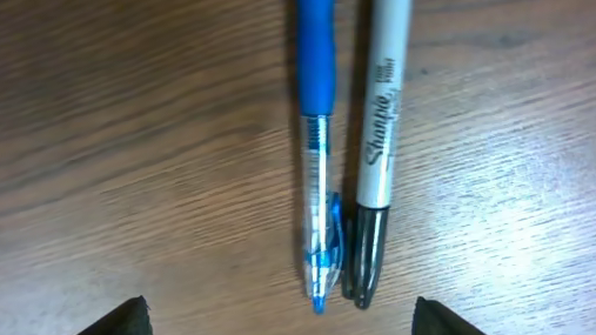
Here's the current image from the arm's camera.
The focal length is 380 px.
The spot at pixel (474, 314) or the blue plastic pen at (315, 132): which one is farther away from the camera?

The spot at pixel (474, 314).

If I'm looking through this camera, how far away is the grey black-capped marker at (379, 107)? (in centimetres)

Approx. 13.1 centimetres.

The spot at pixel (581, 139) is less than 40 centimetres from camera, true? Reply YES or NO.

YES.

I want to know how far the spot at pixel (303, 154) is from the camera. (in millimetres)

Approx. 142 millimetres.

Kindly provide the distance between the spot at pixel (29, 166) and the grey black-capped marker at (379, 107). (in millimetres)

Approx. 136 millimetres.

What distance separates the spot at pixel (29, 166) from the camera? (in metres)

Approx. 0.146 metres.

